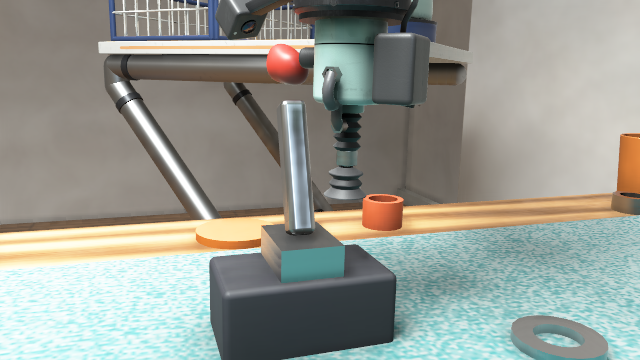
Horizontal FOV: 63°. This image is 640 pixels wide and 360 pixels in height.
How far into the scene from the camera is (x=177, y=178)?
1065mm

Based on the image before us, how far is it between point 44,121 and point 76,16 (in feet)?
2.103

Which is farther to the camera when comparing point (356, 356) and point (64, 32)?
point (64, 32)

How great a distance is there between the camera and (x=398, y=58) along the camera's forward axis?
261 millimetres

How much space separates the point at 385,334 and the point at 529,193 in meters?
1.124

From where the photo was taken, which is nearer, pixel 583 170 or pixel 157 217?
pixel 583 170

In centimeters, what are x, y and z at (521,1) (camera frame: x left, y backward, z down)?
(-50.5, -131.0, -44.8)

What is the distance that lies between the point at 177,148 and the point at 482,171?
2323mm

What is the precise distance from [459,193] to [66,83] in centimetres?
249.6

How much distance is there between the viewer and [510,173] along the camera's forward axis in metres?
1.377

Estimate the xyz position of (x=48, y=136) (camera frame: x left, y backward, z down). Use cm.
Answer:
(161.1, -309.9, -25.8)

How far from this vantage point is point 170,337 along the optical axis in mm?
305

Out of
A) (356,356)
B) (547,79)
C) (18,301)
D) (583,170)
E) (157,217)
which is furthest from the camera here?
(157,217)

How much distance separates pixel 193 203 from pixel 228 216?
2.366 m

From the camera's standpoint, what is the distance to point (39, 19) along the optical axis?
296.9 cm

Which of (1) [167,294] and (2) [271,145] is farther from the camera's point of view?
(2) [271,145]

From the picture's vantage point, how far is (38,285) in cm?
37.4

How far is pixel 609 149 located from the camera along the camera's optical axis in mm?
1082

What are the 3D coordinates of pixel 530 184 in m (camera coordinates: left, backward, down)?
(-0.527, -1.308, 0.011)

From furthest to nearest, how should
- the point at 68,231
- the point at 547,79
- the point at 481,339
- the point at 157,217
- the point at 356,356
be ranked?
the point at 157,217 → the point at 547,79 → the point at 68,231 → the point at 481,339 → the point at 356,356

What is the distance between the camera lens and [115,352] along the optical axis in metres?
0.287

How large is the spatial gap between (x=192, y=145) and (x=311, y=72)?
2.619 meters

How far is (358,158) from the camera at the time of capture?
3774 mm
